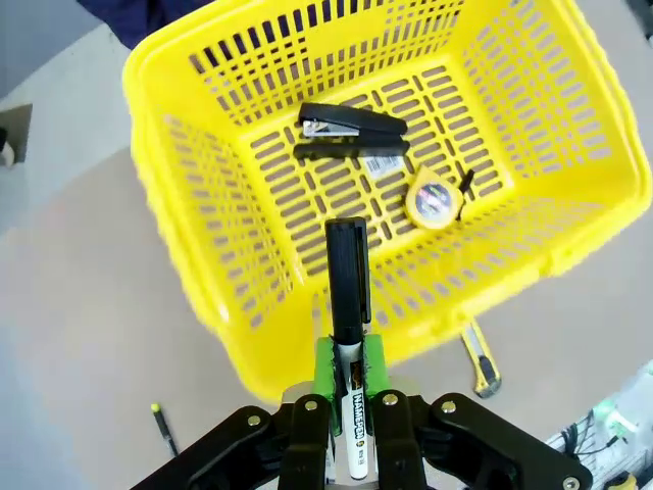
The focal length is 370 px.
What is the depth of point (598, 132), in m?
0.243
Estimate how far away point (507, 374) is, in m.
0.413
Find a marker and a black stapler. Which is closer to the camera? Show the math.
Marker: at (345, 234), depth ≈ 12.9 cm
Black stapler: at (368, 133), depth ≈ 36.5 cm
Depths: 12.9 < 36.5
Closer: marker
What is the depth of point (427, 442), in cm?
9.6
